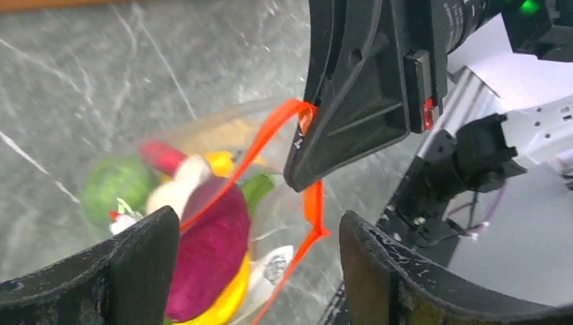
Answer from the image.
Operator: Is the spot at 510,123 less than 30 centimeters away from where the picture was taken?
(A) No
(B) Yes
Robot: (A) No
